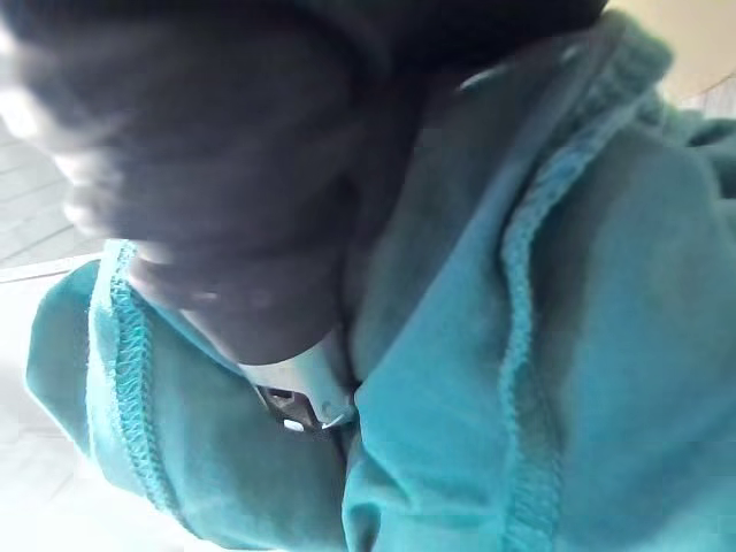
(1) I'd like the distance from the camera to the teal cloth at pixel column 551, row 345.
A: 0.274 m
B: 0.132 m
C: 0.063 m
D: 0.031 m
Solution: C
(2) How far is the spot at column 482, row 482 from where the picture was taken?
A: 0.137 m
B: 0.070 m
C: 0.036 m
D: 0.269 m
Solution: B
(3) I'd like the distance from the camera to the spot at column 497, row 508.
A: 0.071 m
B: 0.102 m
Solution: A
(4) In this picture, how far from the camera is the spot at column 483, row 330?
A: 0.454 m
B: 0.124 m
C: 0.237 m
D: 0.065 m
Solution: D
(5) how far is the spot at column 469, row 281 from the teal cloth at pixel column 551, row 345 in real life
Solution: 0.019 m.
